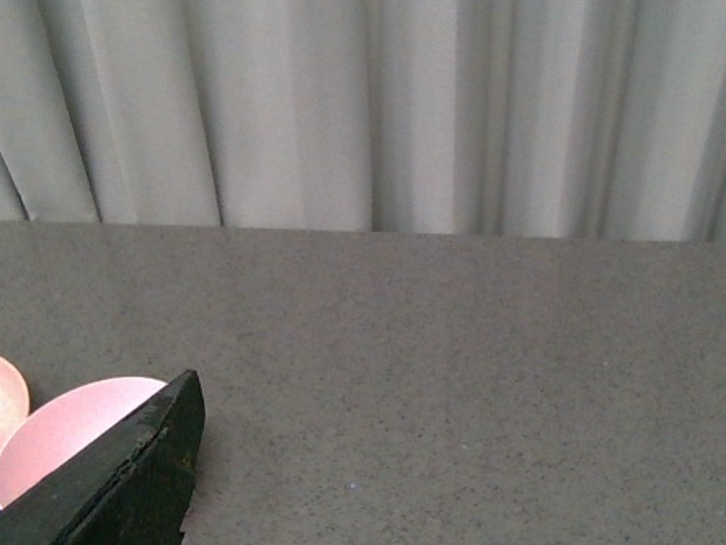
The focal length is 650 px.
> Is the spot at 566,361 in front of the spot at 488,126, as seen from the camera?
Yes.
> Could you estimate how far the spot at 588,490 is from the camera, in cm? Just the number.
43.4
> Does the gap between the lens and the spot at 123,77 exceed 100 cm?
No.
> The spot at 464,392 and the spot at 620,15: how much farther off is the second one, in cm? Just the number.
10.0
